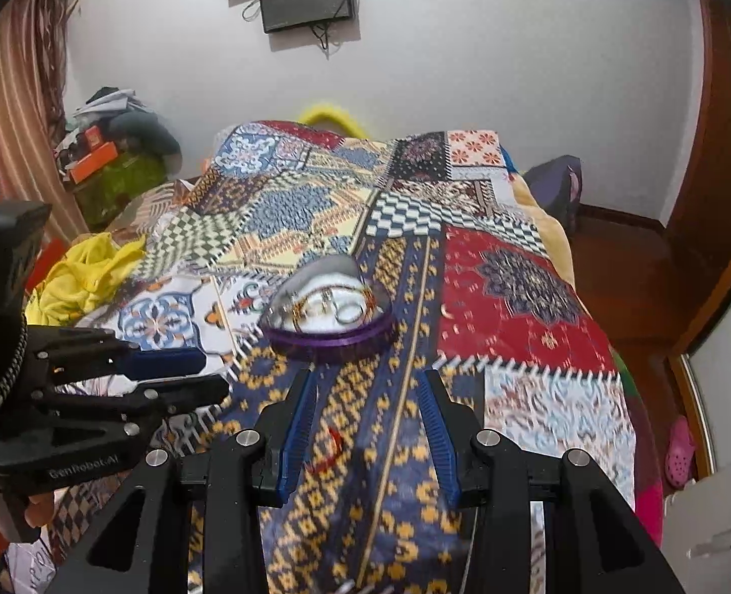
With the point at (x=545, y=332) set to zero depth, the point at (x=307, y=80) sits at 94.6 centimeters.
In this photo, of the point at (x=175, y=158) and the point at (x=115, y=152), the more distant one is the point at (x=175, y=158).
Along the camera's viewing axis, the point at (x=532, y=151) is 125.1 centimeters out.
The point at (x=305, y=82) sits 117.2 centimeters from the camera.
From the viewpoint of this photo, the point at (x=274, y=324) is 23.3 centimeters away.
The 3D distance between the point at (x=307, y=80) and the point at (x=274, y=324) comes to 139.1 centimeters.
